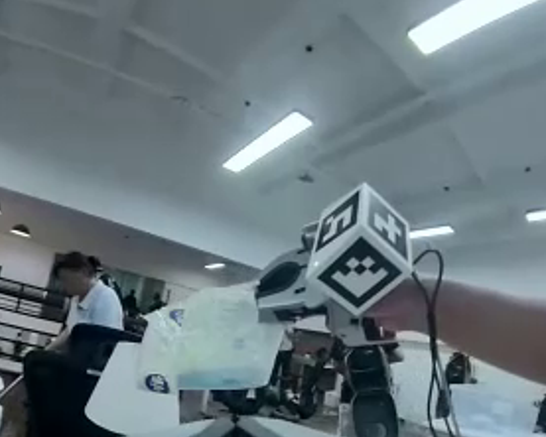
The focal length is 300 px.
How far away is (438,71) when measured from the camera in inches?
98.96

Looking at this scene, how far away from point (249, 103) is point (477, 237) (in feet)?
12.863

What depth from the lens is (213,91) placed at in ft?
10.919

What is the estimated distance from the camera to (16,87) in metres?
2.946

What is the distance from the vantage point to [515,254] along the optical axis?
155.56 inches

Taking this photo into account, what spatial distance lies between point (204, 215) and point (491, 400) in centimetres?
376.9

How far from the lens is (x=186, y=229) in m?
3.924

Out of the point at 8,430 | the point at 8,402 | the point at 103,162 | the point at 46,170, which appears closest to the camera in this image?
the point at 8,430

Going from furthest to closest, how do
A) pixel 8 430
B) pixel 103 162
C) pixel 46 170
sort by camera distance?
pixel 103 162 > pixel 46 170 > pixel 8 430

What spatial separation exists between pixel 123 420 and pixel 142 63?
3.553 m

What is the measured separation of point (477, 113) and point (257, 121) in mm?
2401

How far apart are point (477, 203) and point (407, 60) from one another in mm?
2358

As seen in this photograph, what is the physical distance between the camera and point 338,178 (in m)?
4.293

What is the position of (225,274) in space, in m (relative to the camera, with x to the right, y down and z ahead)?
(-0.877, 1.036, 5.421)

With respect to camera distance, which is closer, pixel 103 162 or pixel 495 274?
pixel 103 162

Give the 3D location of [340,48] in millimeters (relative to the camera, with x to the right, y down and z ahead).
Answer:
(618, -1550, 2610)

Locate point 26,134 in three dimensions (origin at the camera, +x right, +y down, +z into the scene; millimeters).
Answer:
(-2899, -1142, 2926)

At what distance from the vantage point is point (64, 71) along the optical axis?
3066 mm

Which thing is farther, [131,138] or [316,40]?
[131,138]

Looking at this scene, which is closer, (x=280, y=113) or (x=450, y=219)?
(x=280, y=113)

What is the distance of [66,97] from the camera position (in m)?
3.315

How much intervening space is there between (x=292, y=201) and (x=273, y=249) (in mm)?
937

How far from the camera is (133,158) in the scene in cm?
370.1
